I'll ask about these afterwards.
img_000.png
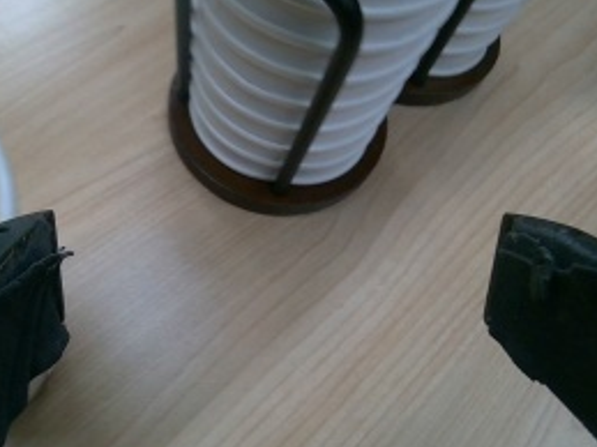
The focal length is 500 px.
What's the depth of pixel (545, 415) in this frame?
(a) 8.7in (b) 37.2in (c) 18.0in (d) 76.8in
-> (a)
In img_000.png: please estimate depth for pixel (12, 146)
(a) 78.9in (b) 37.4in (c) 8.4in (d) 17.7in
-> (c)
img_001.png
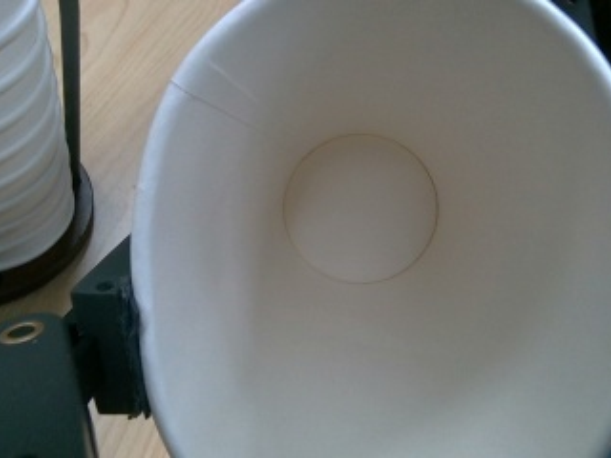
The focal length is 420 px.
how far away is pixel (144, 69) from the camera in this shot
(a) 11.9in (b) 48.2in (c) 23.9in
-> (a)
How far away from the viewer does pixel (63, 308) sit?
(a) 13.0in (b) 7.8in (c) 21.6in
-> (b)
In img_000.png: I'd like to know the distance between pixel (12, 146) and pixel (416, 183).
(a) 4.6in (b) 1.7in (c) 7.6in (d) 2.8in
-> (c)
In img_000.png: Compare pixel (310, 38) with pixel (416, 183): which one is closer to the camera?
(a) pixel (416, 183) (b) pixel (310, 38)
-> (b)
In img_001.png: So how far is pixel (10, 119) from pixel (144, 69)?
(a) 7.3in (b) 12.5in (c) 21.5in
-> (a)
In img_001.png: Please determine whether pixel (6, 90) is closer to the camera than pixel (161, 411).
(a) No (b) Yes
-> (a)
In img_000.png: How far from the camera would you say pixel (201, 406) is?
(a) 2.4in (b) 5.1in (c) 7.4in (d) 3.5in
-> (c)
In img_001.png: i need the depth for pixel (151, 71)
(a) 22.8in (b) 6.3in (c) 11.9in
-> (c)
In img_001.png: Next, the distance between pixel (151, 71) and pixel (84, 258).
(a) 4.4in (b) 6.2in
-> (b)
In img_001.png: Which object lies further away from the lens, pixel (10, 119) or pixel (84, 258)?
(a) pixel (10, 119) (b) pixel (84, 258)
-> (b)
